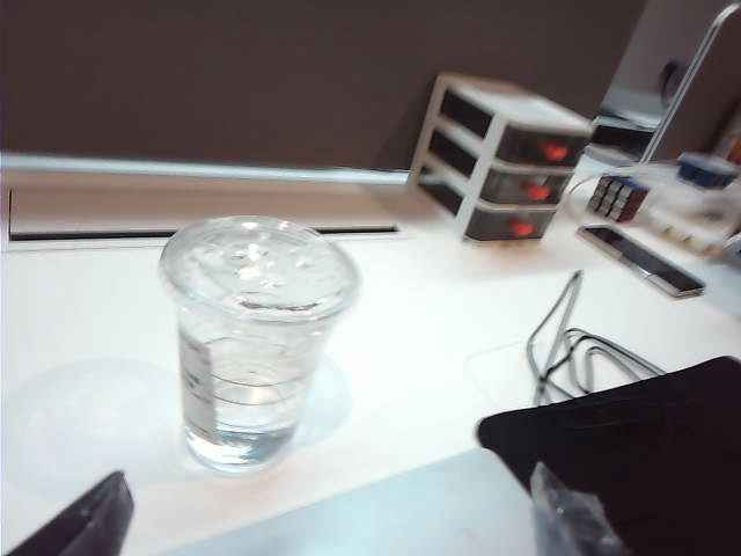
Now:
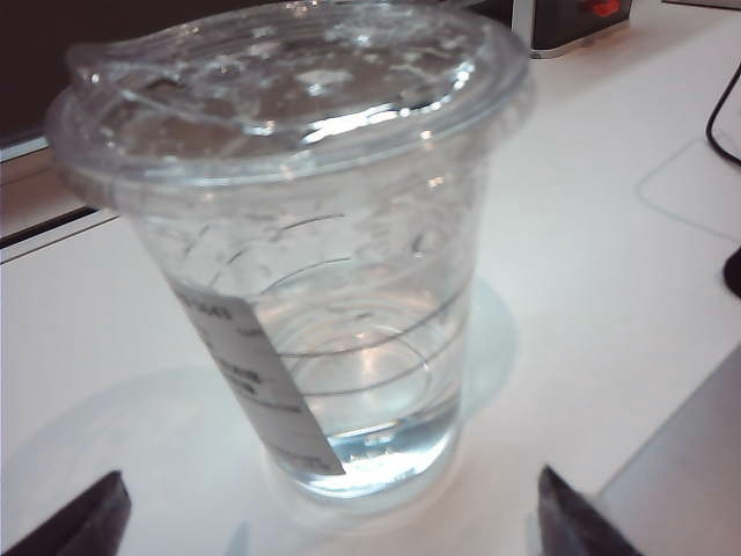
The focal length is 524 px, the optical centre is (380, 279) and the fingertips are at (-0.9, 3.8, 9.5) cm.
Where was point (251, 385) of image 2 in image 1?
[193, 383]
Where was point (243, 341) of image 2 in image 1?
[200, 364]
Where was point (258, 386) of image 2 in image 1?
[196, 385]
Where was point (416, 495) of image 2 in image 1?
[252, 473]
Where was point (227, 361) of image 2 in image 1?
[187, 369]
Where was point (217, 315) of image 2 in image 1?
[194, 349]
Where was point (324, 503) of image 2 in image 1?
[201, 461]
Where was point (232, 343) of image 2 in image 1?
[194, 363]
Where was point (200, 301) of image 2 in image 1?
[190, 342]
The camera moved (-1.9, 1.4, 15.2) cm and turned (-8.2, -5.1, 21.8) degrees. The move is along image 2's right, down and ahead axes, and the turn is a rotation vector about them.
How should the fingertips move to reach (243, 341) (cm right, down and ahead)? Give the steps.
In image 1: (200, 364)
Lens distortion: small, but there's too little parallax to triangulate reliably
Depth by eye ≈ 10.2 cm
Right of the camera = (x - centre x) · depth / focal length = (243 - 380) · 10.2 / 524 = -2.7 cm
Down from the camera = (y - centre y) · depth / focal length = (341 - 279) · 10.2 / 524 = 1.2 cm
Offset = (right, down, depth) - fingertips = (-2.7, 1.2, 10.2) - (-0.9, 3.8, 9.5) = (-1.8, -2.6, 0.7) cm
Between the fingers? no
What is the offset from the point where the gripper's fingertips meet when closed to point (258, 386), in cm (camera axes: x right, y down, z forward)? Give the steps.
In image 1: (196, 385)
Lens distortion: small, but there's too little parallax to triangulate reliably
Depth by eye ≈ 11.3 cm
Right of the camera = (x - centre x) · depth / focal length = (258 - 380) · 11.3 / 524 = -2.6 cm
Down from the camera = (y - centre y) · depth / focal length = (386 - 279) · 11.3 / 524 = 2.3 cm
Offset = (right, down, depth) - fingertips = (-2.6, 2.3, 11.3) - (-0.9, 3.8, 9.5) = (-1.7, -1.5, 1.8) cm
Between the fingers? no
